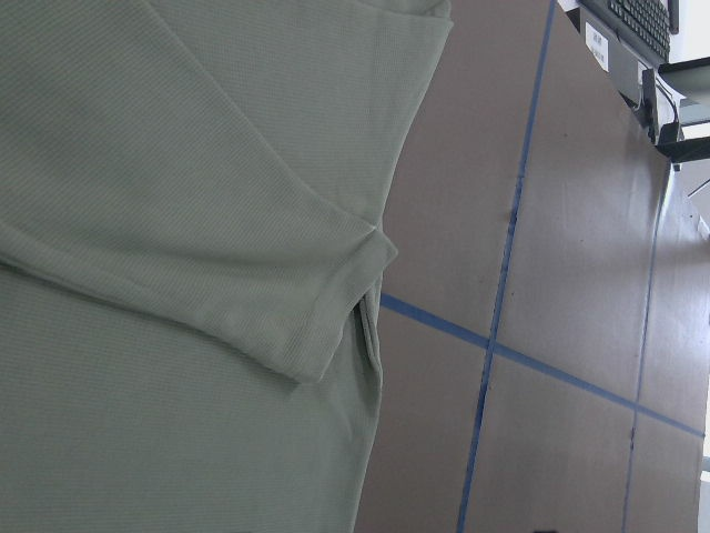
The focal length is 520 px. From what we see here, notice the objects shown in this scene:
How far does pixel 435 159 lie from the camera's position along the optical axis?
1.388ft

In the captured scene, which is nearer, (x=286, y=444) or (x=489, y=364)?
(x=286, y=444)

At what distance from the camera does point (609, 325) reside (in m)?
0.67

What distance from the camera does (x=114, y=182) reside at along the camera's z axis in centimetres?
24.5

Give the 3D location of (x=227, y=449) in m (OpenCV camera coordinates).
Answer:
(-0.071, 0.100, 0.289)

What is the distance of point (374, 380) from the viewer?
14.05 inches

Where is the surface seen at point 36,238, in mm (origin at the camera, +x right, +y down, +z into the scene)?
(-137, -13, 221)

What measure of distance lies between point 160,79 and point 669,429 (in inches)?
36.21

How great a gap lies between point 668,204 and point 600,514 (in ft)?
1.66

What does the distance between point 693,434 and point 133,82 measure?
108.4 centimetres

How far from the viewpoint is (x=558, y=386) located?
57.1 cm

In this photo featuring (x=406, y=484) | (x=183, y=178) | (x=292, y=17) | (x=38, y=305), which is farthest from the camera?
(x=406, y=484)

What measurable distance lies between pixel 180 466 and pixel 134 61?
0.679 feet

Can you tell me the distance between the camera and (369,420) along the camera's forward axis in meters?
0.36

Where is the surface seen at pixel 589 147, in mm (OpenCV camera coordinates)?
(287, -150, 633)

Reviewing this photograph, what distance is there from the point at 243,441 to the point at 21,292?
0.14 m

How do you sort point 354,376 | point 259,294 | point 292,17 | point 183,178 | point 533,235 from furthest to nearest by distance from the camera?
point 533,235
point 354,376
point 292,17
point 259,294
point 183,178

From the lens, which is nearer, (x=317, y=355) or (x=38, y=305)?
(x=38, y=305)

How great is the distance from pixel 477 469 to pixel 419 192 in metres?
0.25

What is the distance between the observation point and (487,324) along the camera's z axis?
474mm

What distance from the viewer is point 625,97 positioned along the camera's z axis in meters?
0.82

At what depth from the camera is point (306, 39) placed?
33.0cm
